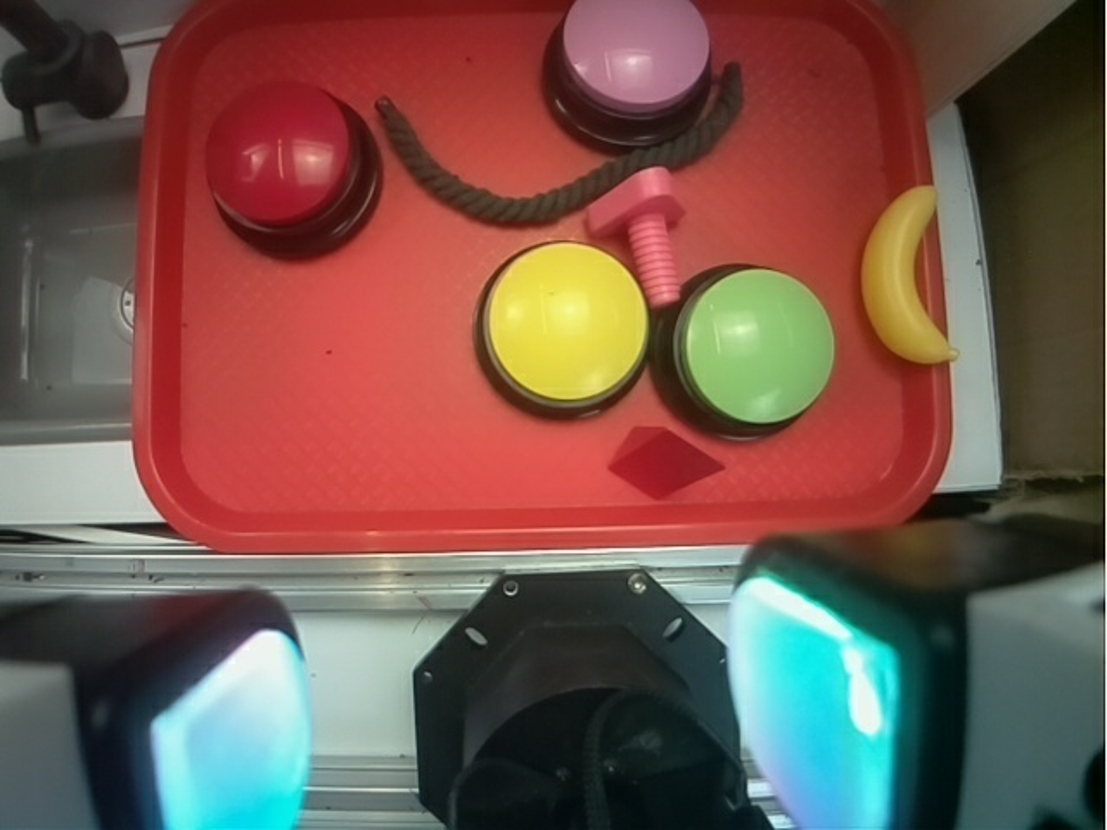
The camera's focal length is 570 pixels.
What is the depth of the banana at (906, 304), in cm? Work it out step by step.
Real size ≈ 8.2 cm
Edges: (893, 201), (914, 362)
Size in the image = √((914 - 893)² + (362 - 201)²) = 162 px
Distance = focal length × real size / size in the image = 570 × 8.2 / 162 = 28.9 cm
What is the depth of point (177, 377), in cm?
28.2
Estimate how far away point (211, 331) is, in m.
0.285
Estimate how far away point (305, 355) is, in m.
0.286
